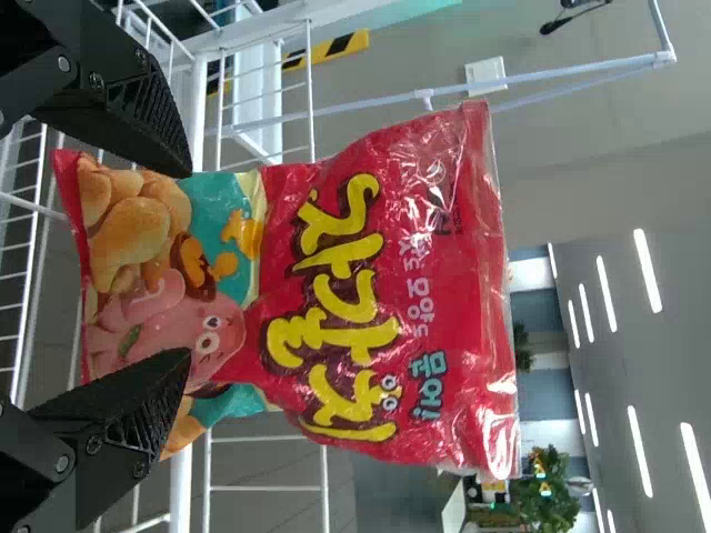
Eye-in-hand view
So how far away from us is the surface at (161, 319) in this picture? The surface at (161, 319) has a depth from the camera of 19.1 cm.
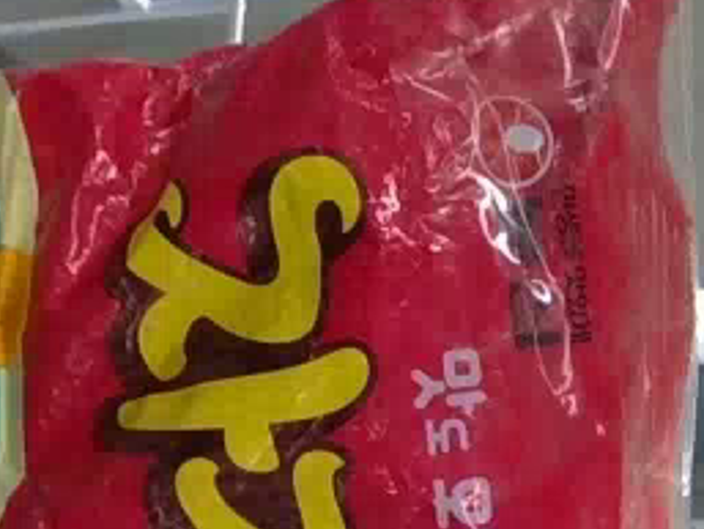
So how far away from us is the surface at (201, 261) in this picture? The surface at (201, 261) has a depth from the camera of 16.8 cm.
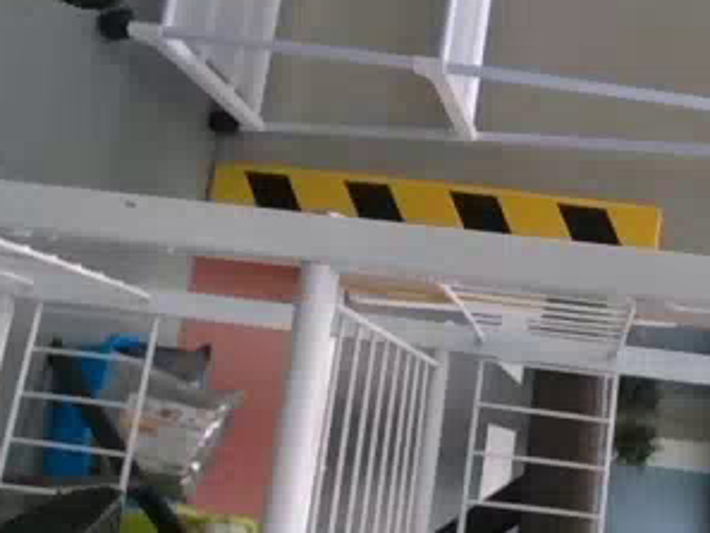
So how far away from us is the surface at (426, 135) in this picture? The surface at (426, 135) has a depth from the camera of 160.3 cm.
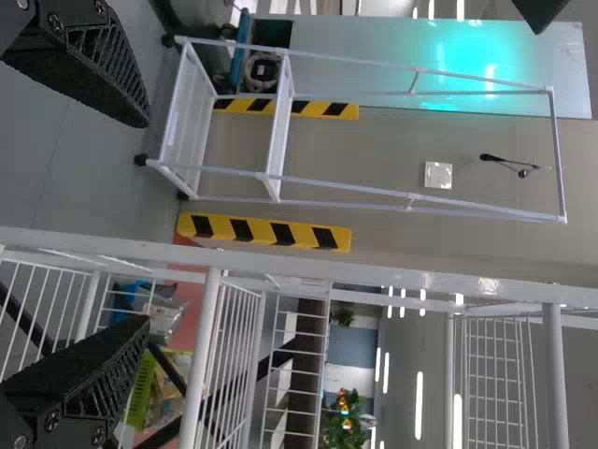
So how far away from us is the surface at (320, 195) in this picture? The surface at (320, 195) has a depth from the camera of 164.8 cm.
